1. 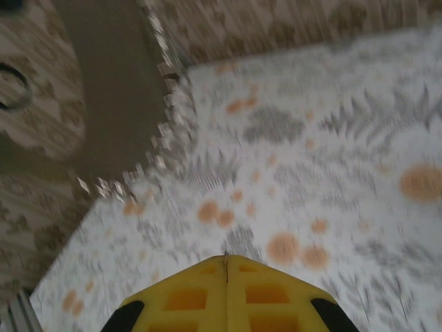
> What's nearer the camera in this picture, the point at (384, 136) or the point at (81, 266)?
point at (384, 136)
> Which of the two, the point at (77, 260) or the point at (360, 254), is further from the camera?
point at (77, 260)
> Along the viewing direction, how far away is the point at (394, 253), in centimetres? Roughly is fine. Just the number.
27
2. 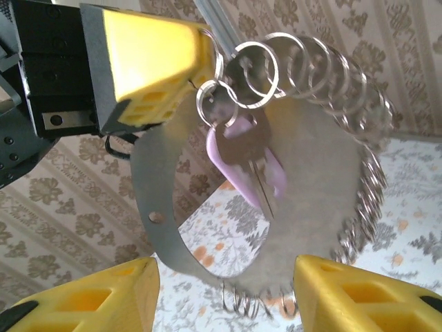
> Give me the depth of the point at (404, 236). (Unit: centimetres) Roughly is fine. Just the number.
39
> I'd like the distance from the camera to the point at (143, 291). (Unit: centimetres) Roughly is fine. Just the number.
8
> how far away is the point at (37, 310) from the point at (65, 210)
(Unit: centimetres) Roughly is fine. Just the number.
69
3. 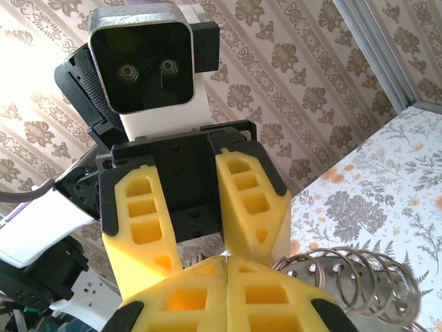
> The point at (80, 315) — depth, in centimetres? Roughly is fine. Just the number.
42
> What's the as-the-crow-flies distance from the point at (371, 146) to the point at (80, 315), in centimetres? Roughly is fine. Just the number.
69
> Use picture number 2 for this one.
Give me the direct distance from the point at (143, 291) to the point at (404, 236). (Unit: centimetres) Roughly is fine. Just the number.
43
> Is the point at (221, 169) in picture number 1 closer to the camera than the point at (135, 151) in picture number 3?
no
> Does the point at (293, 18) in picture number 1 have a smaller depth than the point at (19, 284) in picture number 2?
yes
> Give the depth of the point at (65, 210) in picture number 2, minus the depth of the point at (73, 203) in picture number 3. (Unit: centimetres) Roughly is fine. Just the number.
39
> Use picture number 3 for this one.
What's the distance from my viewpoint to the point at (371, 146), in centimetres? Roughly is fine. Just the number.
66
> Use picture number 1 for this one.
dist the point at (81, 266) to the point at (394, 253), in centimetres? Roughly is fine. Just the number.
55
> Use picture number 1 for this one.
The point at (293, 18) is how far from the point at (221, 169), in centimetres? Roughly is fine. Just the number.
35
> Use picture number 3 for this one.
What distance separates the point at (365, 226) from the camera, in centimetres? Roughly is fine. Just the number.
52
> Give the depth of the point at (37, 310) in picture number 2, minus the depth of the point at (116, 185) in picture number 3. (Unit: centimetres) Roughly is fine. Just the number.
-6
